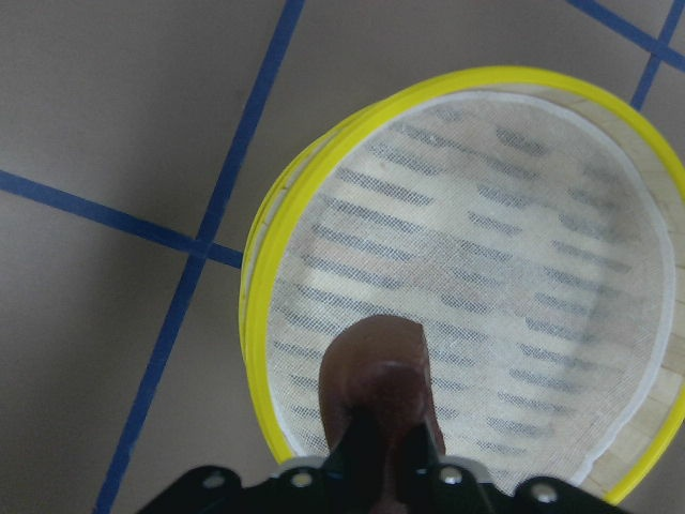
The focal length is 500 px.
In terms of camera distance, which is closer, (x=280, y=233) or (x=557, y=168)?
(x=280, y=233)

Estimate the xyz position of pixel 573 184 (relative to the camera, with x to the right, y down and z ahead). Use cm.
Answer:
(11.4, -3.6, 24.9)

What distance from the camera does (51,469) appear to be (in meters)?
0.294

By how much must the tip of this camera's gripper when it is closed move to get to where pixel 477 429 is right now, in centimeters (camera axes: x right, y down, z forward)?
(5.8, 3.4, 10.3)

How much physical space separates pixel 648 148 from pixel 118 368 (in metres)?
0.306

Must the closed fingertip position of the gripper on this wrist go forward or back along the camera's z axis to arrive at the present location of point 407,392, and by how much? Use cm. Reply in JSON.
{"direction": "back", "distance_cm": 2.3}

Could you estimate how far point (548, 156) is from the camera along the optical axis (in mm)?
241

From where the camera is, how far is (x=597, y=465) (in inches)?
10.27

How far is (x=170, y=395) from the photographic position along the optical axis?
0.304m

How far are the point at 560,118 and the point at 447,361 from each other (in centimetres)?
13.0

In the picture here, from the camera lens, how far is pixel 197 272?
295 mm

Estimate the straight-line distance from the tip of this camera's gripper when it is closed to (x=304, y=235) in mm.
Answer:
97

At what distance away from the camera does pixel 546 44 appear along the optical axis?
1.063ft

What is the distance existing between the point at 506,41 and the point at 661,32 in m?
0.122

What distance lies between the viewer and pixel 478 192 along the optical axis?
9.57 inches

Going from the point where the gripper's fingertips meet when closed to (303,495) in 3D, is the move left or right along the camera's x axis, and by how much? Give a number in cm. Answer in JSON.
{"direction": "left", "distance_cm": 2.1}

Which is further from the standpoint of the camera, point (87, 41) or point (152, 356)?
point (152, 356)

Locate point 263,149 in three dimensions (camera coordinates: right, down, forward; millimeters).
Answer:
(-49, -63, 293)

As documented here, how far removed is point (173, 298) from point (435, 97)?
0.618ft

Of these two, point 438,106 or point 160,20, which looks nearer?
point 438,106

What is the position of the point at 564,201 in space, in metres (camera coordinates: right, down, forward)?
(0.111, -0.028, 0.253)

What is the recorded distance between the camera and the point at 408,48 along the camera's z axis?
0.303m

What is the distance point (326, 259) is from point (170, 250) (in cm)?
11.2

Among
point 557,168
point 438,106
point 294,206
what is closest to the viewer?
point 294,206

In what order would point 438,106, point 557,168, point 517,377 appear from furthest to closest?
1. point 517,377
2. point 557,168
3. point 438,106

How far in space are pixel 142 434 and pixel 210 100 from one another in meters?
0.205

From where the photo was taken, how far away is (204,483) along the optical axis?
10.8cm
